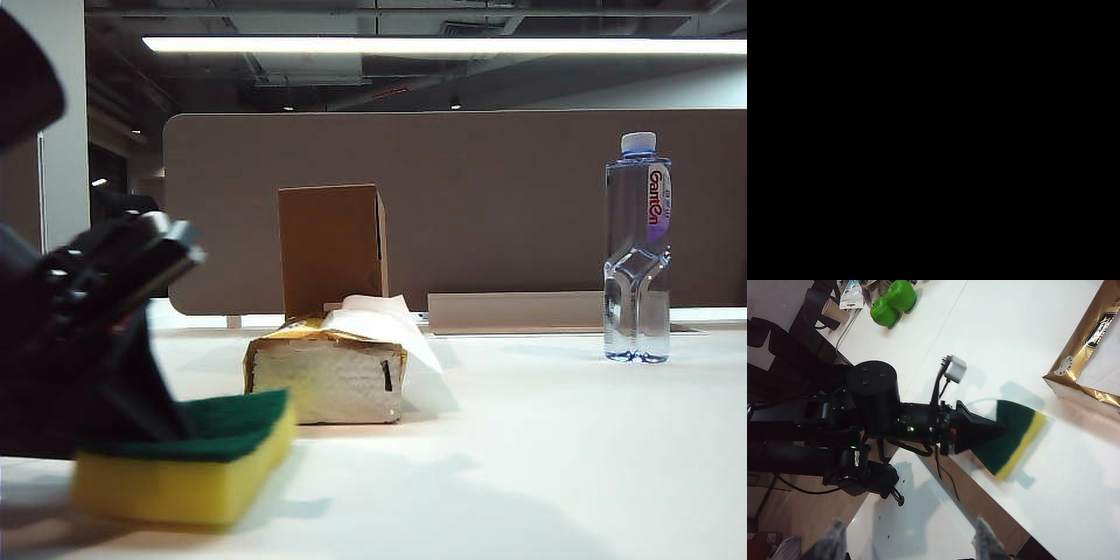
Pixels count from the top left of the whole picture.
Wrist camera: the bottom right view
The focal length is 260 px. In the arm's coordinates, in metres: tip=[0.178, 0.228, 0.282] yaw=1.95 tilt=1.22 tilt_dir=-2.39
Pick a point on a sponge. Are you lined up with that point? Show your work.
Sponge: at (1012, 434)
Where the gripper would land, going straight down: (1115, 555)
Error right in the picture ≈ -0.085 m
Error up in the picture ≈ 0.153 m
Picture right, in the arm's axes = (cos(yaw), sin(yaw)) = (cos(1.95), sin(1.95)) = (-0.370, 0.929)
Picture up, in the arm's axes = (-sin(yaw), cos(yaw)) = (-0.929, -0.370)
Move = error right × picture right + error up × picture up = -0.085 × (-0.370, 0.929) + 0.153 × (-0.929, -0.370) = (-0.111, -0.136) m
New position = tip + move = (0.178, 0.228) + (-0.111, -0.136) = (0.067, 0.092) m
Distance to move = √((-0.111)² + (-0.136)²) = 0.176 m
Lined up (within 0.02 m)? 0.176 ≥ 0.02, so no
